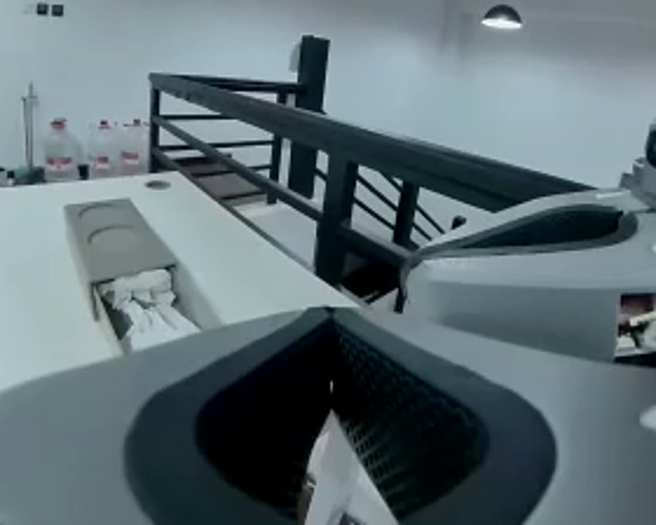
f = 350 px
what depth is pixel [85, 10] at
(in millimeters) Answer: 1832 mm.
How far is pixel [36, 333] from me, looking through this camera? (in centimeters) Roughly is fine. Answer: 37 cm.
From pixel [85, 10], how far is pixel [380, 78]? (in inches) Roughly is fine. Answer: 139 in.
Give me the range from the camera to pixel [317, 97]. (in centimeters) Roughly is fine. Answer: 215 cm.
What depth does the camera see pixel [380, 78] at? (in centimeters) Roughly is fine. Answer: 418 cm.
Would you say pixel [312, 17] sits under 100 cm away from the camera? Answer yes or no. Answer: No.
